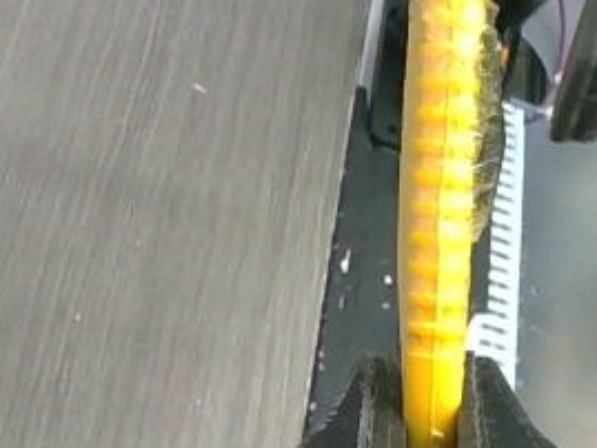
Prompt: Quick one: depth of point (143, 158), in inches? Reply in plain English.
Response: The range from the camera to point (143, 158) is 20.4 inches.

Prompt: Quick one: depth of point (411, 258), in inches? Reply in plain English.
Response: The range from the camera to point (411, 258) is 4.3 inches.

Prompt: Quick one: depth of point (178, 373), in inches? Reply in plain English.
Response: The range from the camera to point (178, 373) is 18.4 inches.

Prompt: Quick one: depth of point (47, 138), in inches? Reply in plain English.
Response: The range from the camera to point (47, 138) is 19.9 inches.

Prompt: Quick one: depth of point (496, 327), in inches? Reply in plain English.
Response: The range from the camera to point (496, 327) is 21.2 inches.

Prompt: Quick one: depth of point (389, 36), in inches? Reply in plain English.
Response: The range from the camera to point (389, 36) is 24.1 inches.

